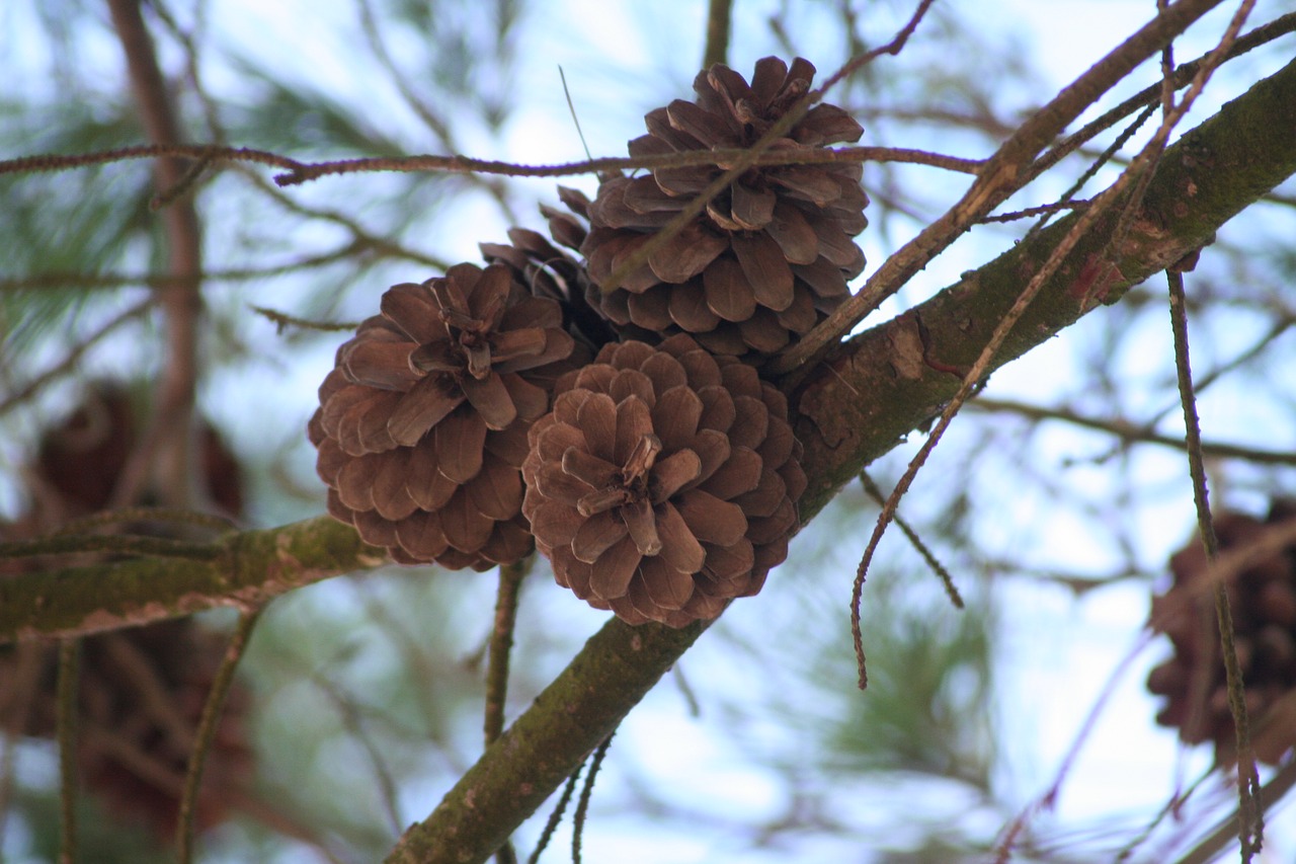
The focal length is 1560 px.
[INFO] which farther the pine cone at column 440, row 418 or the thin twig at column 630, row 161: the pine cone
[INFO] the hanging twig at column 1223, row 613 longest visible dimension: 0.14m
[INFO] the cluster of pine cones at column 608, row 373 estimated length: 0.17m
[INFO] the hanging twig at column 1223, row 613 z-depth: 0.37m
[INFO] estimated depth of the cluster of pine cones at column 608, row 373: 0.40m
